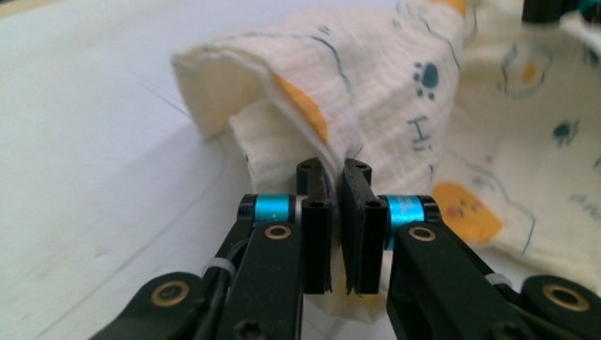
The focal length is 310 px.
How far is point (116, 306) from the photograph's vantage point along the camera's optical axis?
0.379ft

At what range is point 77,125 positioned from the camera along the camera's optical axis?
0.169 metres

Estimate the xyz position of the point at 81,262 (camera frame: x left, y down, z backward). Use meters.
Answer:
(0.089, 0.038, -0.125)

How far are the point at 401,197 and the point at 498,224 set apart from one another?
85 mm

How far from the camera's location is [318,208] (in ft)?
0.259

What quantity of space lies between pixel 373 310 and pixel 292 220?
0.138 ft

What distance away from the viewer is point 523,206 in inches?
6.09

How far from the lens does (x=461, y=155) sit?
6.96 inches

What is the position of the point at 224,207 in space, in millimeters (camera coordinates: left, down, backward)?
(36, 18, -145)

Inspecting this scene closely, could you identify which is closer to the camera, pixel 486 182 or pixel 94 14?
pixel 486 182

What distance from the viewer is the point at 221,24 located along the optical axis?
0.246 metres

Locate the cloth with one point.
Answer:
(369, 85)

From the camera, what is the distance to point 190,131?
17.3 centimetres

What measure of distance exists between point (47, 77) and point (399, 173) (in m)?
0.219

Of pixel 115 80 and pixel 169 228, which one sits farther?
pixel 115 80

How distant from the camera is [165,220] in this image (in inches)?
5.46

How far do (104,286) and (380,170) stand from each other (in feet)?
0.409

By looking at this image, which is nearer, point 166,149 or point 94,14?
point 166,149
